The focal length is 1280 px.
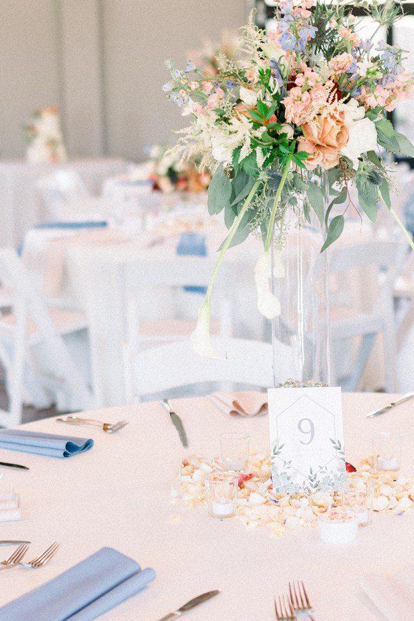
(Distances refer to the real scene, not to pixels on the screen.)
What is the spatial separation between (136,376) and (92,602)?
4.37 ft

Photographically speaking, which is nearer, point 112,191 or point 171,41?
point 112,191

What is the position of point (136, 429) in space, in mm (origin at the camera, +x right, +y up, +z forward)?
(-149, -255, 2743)

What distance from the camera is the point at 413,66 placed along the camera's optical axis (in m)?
2.30

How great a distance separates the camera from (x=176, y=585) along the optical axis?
6.33 feet

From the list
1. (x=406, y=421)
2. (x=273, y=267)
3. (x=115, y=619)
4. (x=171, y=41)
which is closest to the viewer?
(x=115, y=619)

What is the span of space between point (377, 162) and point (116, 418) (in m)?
0.94

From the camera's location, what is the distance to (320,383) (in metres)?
2.26

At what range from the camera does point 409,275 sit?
278 inches

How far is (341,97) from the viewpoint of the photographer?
6.98 ft

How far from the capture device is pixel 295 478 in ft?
7.33

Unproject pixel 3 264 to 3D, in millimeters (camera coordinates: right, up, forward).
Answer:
(-795, 180, 5070)

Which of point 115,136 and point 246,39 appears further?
point 115,136

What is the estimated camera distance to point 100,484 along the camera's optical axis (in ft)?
7.85

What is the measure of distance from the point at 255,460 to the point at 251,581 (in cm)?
51

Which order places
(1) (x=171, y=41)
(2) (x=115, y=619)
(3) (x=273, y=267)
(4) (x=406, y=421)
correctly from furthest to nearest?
(1) (x=171, y=41) → (4) (x=406, y=421) → (3) (x=273, y=267) → (2) (x=115, y=619)

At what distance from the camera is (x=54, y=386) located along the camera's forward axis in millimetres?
5974

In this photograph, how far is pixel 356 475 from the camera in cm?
231

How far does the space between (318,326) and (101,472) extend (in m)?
0.52

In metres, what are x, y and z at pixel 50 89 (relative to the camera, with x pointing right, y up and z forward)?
(-1.41, 2.00, 11.72)

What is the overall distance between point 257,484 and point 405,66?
2.60ft

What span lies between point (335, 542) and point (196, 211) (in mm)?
4091

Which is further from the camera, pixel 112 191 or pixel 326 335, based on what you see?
pixel 112 191
